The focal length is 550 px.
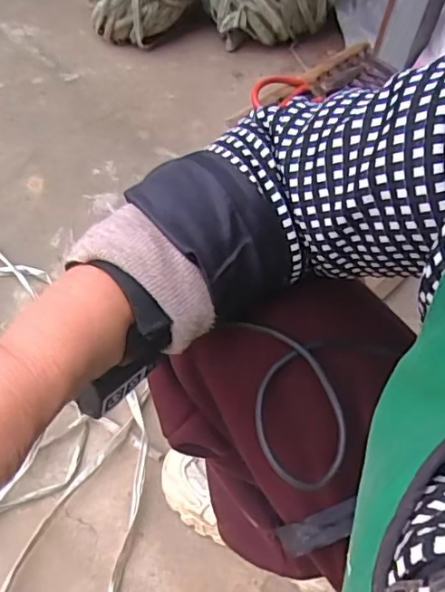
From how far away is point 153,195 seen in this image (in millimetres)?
301

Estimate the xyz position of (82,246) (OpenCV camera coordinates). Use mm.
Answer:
(-72, -26, 280)

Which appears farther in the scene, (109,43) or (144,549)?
(109,43)

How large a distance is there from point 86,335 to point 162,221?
74 mm

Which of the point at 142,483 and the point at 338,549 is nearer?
the point at 338,549

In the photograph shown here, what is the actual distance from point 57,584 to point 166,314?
1.695ft

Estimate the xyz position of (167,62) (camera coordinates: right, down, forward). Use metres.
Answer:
(-0.141, -0.596, 1.384)

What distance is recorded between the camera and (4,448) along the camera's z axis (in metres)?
0.22

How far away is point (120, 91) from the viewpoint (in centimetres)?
128.9

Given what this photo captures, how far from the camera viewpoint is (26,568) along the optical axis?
64.6 cm

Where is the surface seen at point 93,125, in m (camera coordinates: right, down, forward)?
(-0.285, -0.379, 1.199)

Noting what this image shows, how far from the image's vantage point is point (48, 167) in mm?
1099

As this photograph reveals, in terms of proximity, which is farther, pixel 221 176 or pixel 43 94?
pixel 43 94

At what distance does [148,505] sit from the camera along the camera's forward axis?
2.320 feet

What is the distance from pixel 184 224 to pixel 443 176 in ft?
0.41

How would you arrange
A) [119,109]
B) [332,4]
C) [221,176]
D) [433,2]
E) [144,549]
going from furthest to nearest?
[332,4] → [119,109] → [433,2] → [144,549] → [221,176]

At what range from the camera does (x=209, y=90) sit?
1.33 metres

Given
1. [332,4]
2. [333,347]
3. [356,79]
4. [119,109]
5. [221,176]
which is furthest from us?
[332,4]

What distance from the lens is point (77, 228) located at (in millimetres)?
1018

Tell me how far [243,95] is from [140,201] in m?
1.11

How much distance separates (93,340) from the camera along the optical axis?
0.839 ft

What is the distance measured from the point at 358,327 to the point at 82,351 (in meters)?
0.23

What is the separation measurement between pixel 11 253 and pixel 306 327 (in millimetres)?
707
